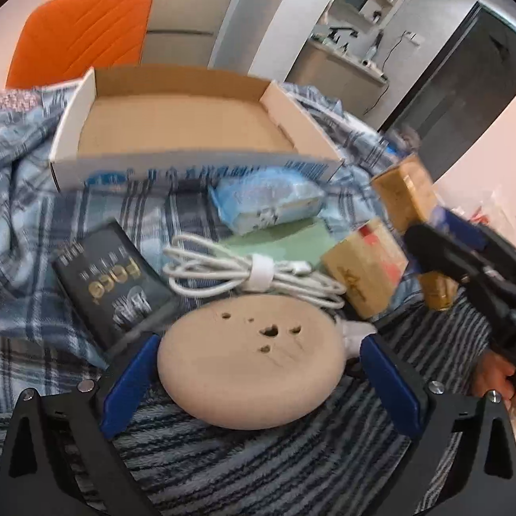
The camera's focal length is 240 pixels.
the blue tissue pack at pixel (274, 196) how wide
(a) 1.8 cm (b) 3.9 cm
(b) 3.9 cm

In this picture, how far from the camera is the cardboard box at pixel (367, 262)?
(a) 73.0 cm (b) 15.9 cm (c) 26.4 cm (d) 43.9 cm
(b) 15.9 cm

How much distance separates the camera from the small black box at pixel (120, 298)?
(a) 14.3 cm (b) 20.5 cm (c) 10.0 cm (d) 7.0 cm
(c) 10.0 cm

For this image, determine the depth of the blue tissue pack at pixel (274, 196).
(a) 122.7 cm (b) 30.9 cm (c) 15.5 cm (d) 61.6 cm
(c) 15.5 cm

